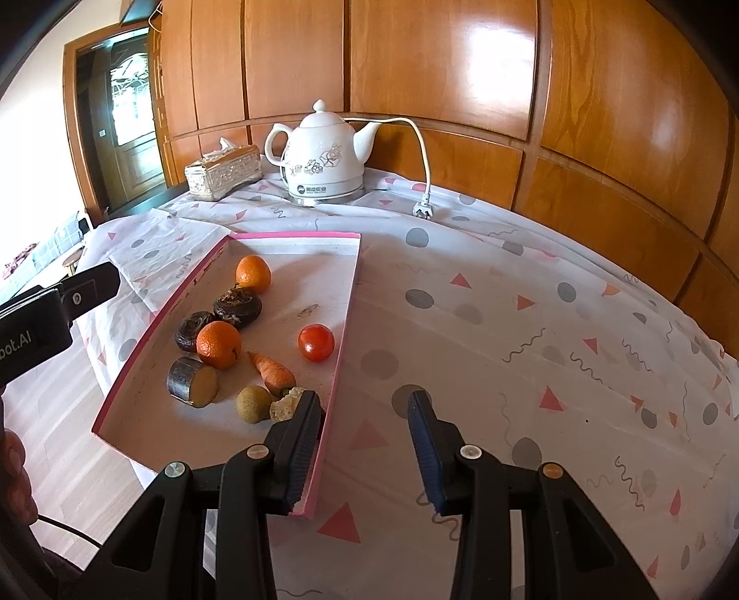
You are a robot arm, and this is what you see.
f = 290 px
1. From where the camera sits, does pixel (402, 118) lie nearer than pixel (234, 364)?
Nope.
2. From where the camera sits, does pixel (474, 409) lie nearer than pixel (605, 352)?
Yep.
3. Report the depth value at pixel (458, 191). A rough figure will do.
472 mm.
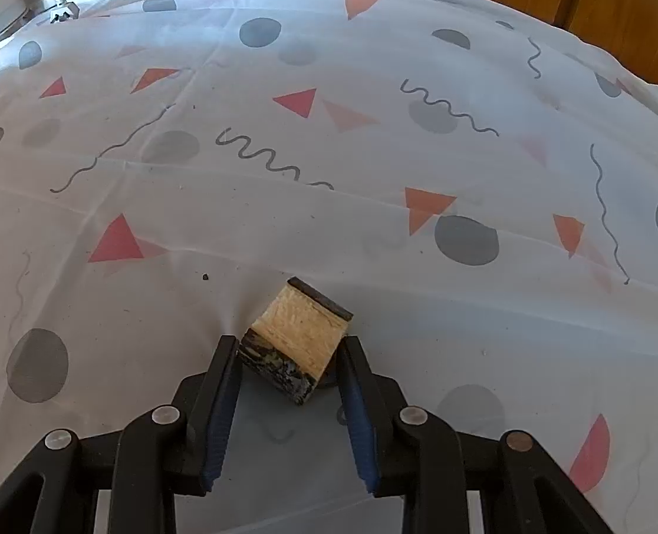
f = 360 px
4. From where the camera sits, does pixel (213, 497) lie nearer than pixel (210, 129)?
Yep.
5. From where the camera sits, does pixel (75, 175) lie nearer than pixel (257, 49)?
Yep.
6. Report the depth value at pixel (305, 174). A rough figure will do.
164 mm.
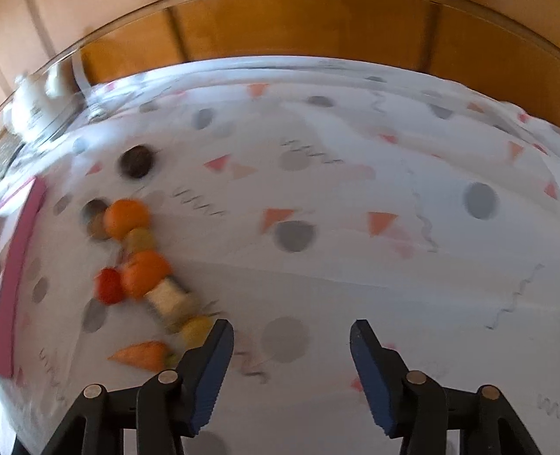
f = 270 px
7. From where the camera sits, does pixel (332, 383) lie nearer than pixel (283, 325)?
Yep.
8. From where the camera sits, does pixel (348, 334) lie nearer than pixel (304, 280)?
Yep.
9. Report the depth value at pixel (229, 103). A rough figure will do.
297 mm.
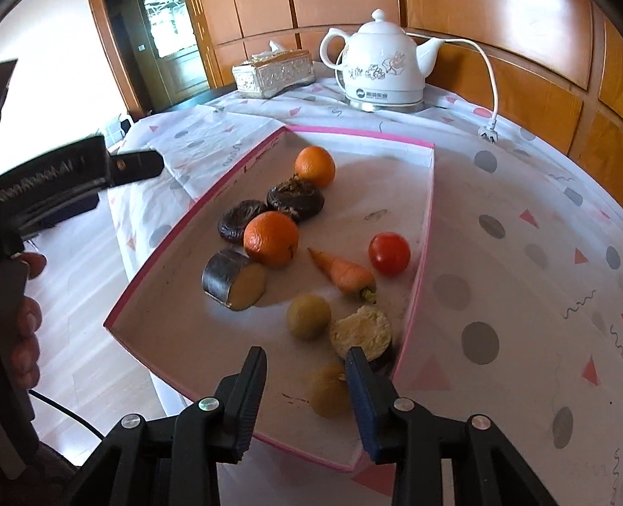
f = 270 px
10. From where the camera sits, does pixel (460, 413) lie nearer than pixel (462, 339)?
Yep.
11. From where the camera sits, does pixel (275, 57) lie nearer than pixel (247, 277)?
Nope.
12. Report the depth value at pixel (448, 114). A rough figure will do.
392 mm.
